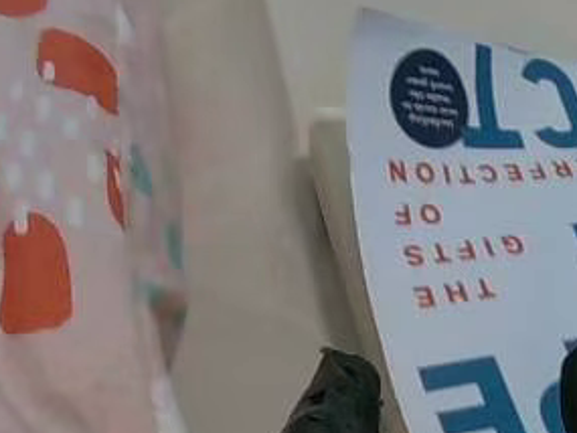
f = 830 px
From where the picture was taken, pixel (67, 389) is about 182mm away.
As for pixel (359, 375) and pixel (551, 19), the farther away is pixel (551, 19).
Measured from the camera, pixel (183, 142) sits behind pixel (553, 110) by 51mm.
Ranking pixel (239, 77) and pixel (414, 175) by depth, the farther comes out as pixel (239, 77).
